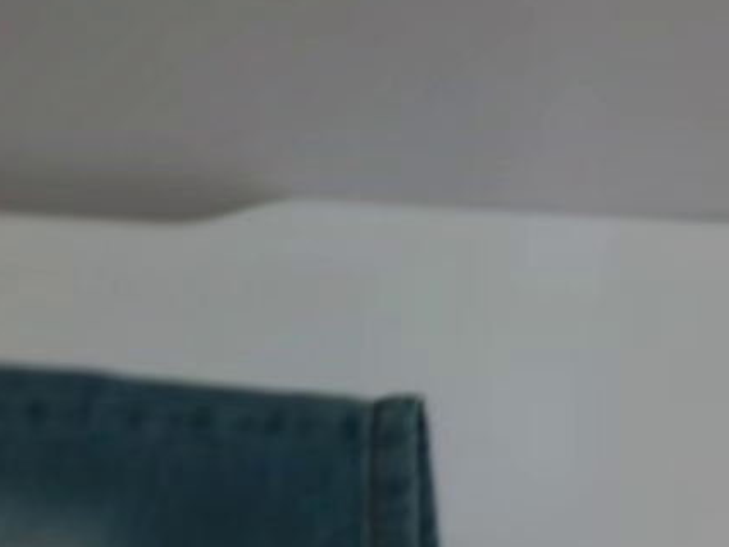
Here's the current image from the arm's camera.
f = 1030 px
### Along the viewing direction, how far away is point (683, 317), in centimeters?
44.1

### Guess how far point (354, 50) is from the lens. In centimeters, please.
43.9

### Need the closer of point (338, 494) and point (335, 48) to the camera.
point (338, 494)

### Which has the lower depth value, point (308, 233) or point (630, 412)?
point (630, 412)

